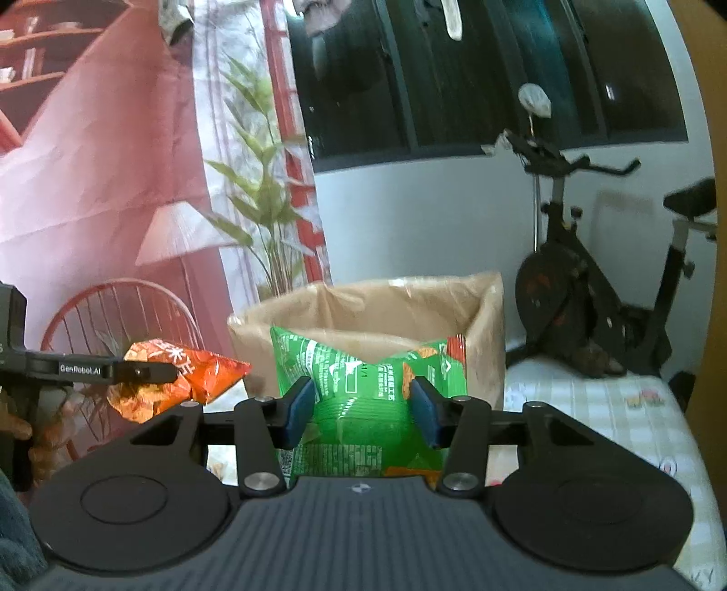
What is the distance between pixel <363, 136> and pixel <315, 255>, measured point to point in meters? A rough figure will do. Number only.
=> 0.80
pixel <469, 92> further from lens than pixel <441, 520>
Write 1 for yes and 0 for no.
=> 1
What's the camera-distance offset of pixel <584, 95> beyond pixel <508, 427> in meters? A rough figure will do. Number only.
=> 1.09
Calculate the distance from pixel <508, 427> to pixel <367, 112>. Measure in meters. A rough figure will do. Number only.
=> 1.68
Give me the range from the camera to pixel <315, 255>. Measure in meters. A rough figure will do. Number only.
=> 1.04
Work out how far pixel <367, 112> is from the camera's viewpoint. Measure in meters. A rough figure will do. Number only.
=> 1.47
